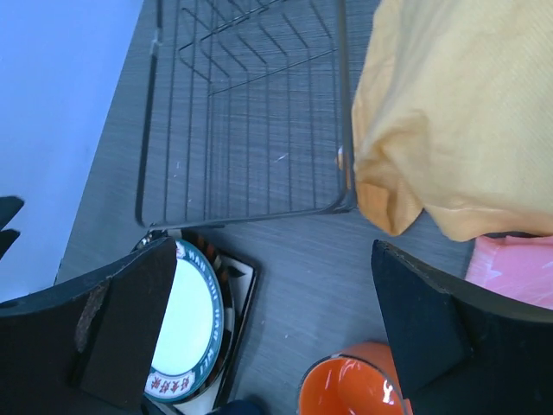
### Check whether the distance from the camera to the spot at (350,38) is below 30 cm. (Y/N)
N.

